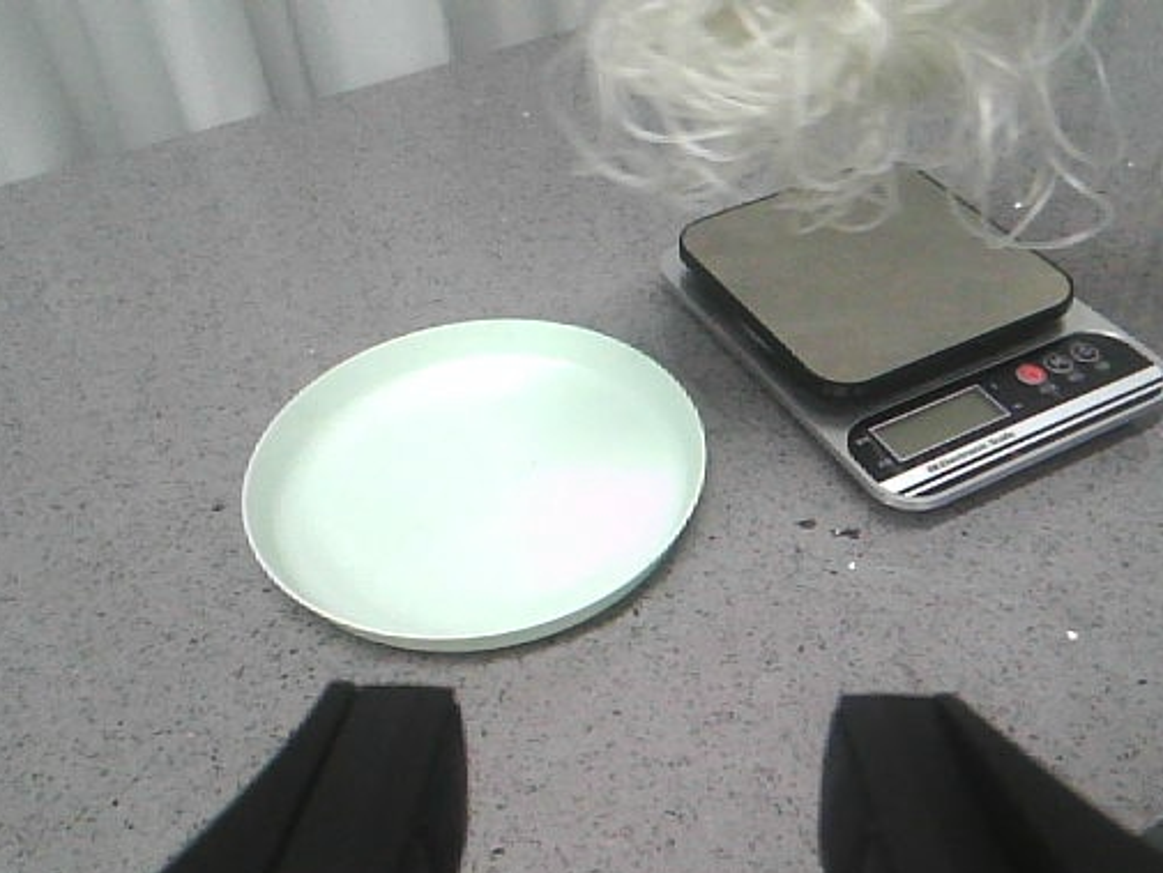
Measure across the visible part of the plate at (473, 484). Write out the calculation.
Actual span ≈ 17.8 cm
Edge pixels: (245, 486), (701, 486)
Span in the image = 701 − 245 = 456 px
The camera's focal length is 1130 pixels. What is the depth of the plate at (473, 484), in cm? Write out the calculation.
Distance = focal length × actual span ÷ span in the image = 1130 × 17.8 ÷ 456 = 44.1 cm
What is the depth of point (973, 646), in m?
0.400
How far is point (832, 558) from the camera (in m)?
0.431
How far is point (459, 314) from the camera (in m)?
0.555
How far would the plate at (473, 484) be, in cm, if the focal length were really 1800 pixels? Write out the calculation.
Distance = focal length × actual span ÷ span in the image = 1800 × 17.8 ÷ 456 = 70.3 cm
